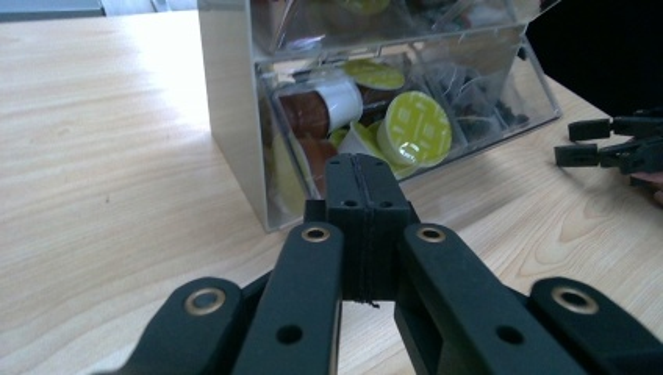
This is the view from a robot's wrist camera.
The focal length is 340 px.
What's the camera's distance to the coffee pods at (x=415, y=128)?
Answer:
23.1 cm
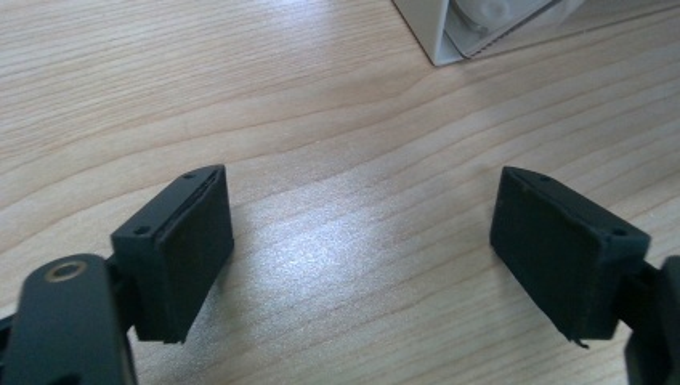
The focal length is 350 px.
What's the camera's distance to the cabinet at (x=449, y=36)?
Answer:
12.2 cm
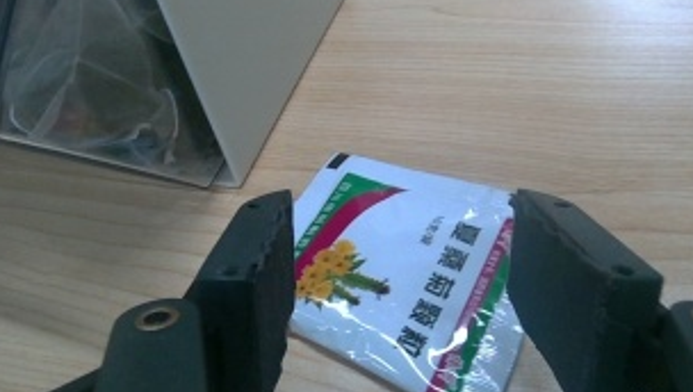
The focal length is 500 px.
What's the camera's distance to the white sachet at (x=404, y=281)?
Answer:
14.0 cm
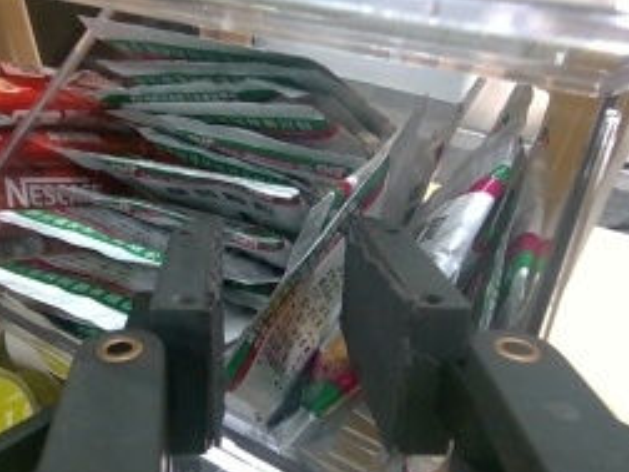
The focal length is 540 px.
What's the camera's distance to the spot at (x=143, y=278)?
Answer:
11.4 cm
